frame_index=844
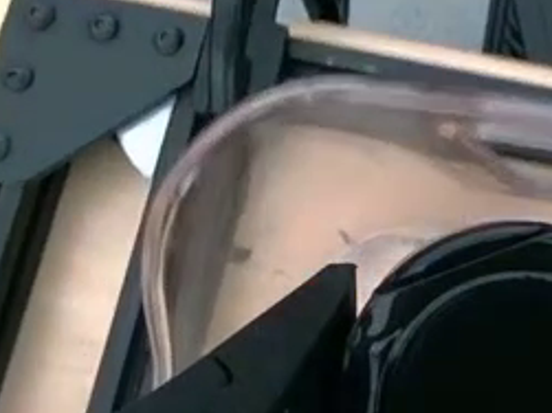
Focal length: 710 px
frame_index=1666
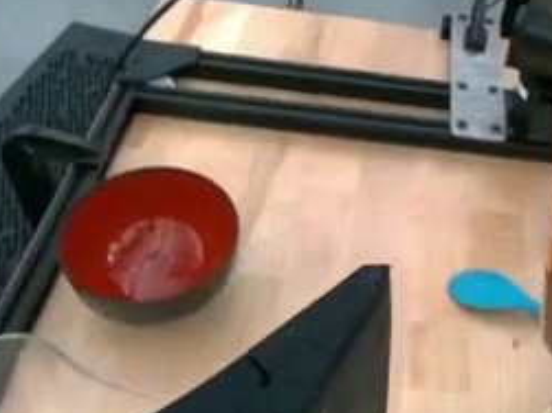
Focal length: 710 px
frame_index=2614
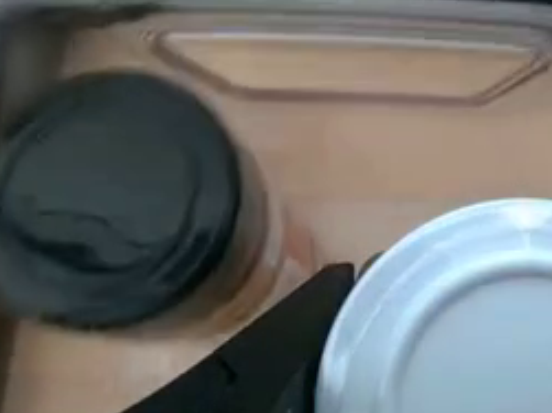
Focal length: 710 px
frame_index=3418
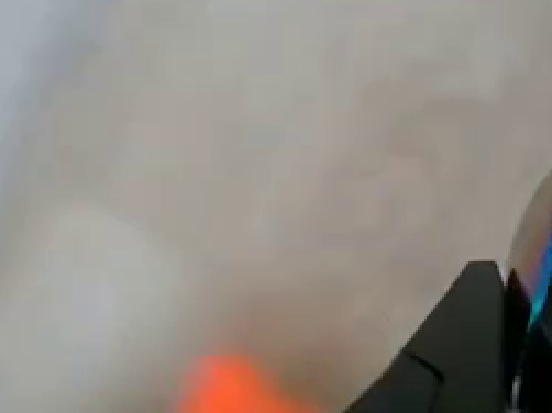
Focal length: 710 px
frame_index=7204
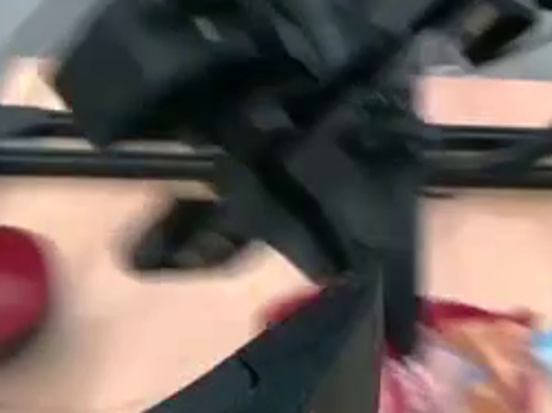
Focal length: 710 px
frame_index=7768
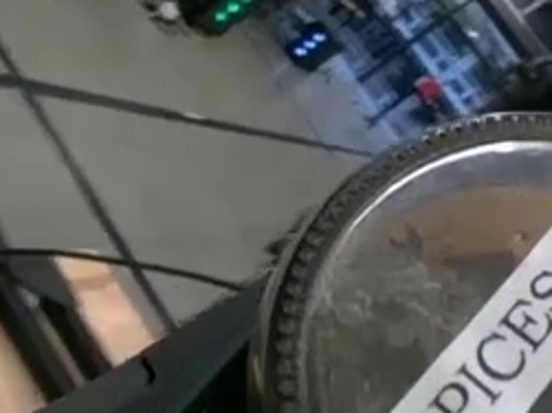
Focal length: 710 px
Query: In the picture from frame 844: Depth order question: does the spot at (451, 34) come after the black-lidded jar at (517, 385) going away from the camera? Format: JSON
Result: {"estimate": true}
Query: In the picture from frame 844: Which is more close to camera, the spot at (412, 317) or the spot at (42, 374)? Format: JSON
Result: {"estimate": "spot at (412, 317)"}
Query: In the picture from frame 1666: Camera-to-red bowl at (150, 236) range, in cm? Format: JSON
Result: {"estimate_cm": 52.8}
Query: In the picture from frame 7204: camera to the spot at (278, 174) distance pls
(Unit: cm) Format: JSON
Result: {"estimate_cm": 24.8}
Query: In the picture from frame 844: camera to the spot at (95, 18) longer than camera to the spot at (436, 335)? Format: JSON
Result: {"estimate": true}
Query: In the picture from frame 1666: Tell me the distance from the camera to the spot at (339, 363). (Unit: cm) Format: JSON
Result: {"estimate_cm": 7.4}
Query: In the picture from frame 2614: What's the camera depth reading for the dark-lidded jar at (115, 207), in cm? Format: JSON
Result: {"estimate_cm": 11.7}
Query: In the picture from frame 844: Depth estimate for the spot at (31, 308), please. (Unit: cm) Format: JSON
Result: {"estimate_cm": 22.7}
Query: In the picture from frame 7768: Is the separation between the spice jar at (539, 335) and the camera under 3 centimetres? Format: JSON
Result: {"estimate": false}
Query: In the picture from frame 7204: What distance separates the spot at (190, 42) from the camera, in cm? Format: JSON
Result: {"estimate_cm": 21.8}
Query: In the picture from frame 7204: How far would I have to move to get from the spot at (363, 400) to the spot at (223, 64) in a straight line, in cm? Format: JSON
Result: {"estimate_cm": 15.2}
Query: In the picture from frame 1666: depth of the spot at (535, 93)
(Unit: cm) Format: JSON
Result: {"estimate_cm": 61.3}
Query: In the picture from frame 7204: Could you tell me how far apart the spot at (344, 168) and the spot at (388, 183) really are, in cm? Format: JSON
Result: {"estimate_cm": 1.7}
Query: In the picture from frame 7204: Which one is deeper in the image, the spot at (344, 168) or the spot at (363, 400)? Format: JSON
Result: {"estimate": "spot at (344, 168)"}
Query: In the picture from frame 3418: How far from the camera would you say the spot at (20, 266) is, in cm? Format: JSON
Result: {"estimate_cm": 21.6}
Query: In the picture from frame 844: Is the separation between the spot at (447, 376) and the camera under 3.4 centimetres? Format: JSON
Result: {"estimate": false}
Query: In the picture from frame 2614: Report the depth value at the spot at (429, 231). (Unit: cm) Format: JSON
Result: {"estimate_cm": 8.2}
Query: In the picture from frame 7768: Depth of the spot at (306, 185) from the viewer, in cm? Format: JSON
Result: {"estimate_cm": 454.4}
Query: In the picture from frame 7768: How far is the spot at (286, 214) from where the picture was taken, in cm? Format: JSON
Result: {"estimate_cm": 401.2}
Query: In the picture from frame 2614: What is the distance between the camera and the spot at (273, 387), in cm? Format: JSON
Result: {"estimate_cm": 7.1}
